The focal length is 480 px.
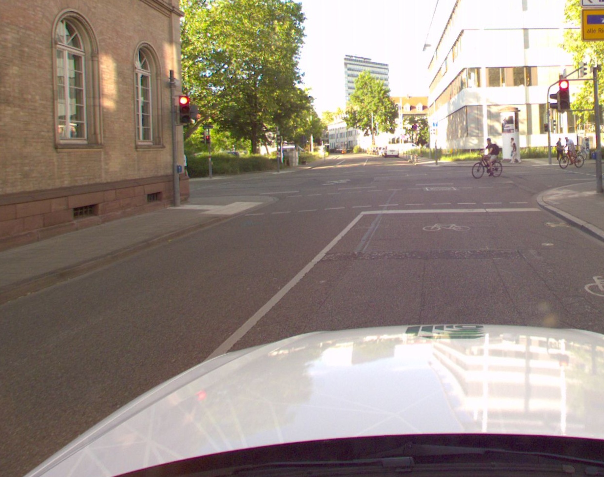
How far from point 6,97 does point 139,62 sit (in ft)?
18.2

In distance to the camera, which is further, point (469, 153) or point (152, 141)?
point (469, 153)

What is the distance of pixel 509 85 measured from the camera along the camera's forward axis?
1647 inches

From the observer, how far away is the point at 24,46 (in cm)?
996

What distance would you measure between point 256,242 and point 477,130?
39.5m

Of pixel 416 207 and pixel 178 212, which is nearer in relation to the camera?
pixel 416 207

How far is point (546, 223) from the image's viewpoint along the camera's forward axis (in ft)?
28.5

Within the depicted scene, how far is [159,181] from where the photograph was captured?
15.0m

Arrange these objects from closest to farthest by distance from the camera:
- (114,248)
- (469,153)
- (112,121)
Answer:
1. (114,248)
2. (112,121)
3. (469,153)

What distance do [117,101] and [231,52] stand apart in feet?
65.2

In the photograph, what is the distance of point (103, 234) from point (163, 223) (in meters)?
1.48

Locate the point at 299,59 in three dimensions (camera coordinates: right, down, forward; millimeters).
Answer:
(-145, -13280, 35936)

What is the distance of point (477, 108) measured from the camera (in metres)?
42.8

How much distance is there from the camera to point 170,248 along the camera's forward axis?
962 cm

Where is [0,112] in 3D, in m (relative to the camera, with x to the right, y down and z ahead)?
(-4.90, -2.23, 9.62)

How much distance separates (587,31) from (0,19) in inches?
450

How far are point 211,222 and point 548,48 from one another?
137ft

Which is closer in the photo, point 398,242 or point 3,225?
point 398,242

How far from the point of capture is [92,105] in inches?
478

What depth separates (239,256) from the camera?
8101mm

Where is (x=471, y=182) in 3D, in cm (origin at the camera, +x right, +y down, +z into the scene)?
(665, -202, 1784)

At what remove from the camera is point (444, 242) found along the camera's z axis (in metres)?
7.55

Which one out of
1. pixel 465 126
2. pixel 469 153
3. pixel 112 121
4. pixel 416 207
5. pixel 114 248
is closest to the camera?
pixel 114 248
